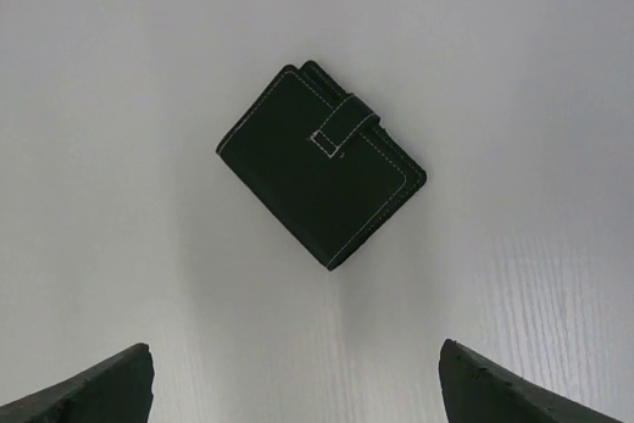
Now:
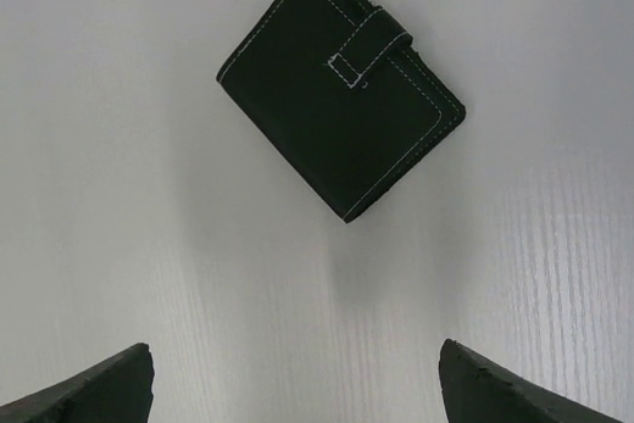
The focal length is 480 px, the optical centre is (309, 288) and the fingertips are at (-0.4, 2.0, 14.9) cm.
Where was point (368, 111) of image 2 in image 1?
[345, 176]
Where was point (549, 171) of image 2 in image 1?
[499, 223]
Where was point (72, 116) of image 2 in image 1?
[86, 186]
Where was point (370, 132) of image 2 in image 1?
[347, 193]
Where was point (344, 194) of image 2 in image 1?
[327, 244]
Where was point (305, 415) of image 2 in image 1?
out of view
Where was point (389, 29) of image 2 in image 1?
[360, 111]
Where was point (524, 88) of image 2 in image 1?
[474, 156]
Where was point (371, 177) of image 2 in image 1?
[349, 231]
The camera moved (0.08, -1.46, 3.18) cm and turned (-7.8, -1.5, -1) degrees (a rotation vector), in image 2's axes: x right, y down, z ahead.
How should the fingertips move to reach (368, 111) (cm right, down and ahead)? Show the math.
Same point in image 1: (345, 176)
Lens distortion: small
Corrected for the turn = (345, 176) rotated by (7.8, 1.5, 1) degrees = (362, 105)
Shift in x = 362 − 368 = -6 px, too small to triangulate
Estimated depth ≈ 23.2 cm
Right of the camera = (x − centre x) × depth / focal length = (368 − 309) × 23.2 / 480 = 2.9 cm
Down from the camera = (y − centre y) × depth / focal length = (111 − 288) × 23.2 / 480 = -8.6 cm
From the fingertips = (right, down, depth) − fingertips = (2.9, -8.6, 23.2) − (-0.4, 2.0, 14.9) = (3.3, -10.6, 8.3) cm
Between the fingers? no
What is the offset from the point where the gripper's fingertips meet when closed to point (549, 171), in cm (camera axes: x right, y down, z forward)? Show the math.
Same point in image 1: (499, 223)
Lens distortion: small
Corrected for the turn = (499, 223) rotated by (7.8, 1.5, 1) degrees = (521, 157)
Shift in x = 521 − 549 = -28 px
Pixels from centre = 521 − 309 = 212 px
Depth = (focal length × move right − pixels from centre × move ahead) / shift = (480 × 0.08 − 212 × 3.18) / (-28) = (38.4 − 674.16) / (-28) = -635.76 / (-28) = 22.7 cm
Right of the camera ≈ 11.5 cm
Down from the camera ≈ -5.6 cm
From the fingertips = (right, down, depth) − fingertips = (11.5, -5.6, 22.7) − (-0.4, 2.0, 14.9) = (11.9, -7.6, 7.8) cm
Between the fingers? no
